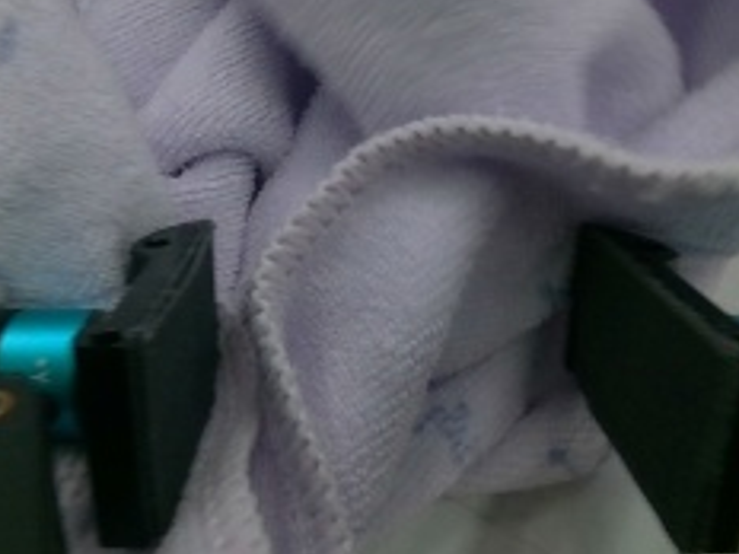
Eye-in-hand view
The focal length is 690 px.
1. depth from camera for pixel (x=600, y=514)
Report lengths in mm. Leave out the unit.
113
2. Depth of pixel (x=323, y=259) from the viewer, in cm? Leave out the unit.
8.9
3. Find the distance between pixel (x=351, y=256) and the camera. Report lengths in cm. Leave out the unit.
8.9
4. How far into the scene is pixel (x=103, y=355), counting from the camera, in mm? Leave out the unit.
71
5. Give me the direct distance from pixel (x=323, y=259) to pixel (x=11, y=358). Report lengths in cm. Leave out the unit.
3.9
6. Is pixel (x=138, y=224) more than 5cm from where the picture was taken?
yes
